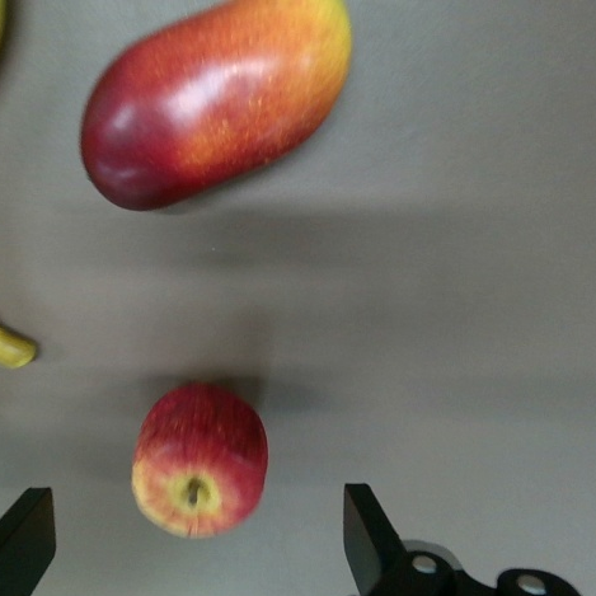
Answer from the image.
Width of the apple greater than 10cm? Yes or no? no
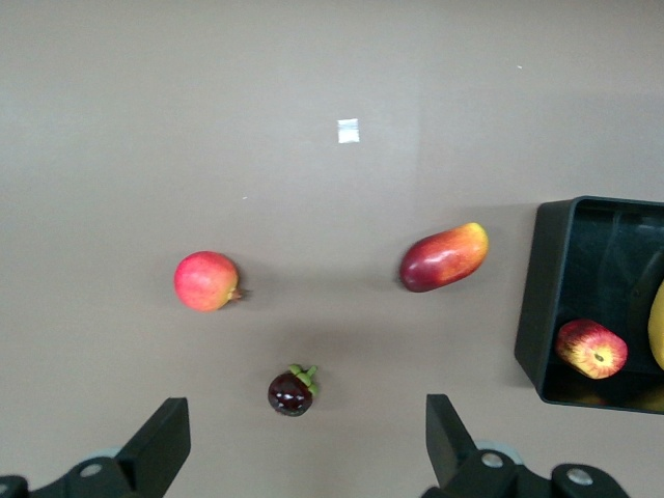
Width of the round fruit greater than 3.8cm? Yes or no? yes
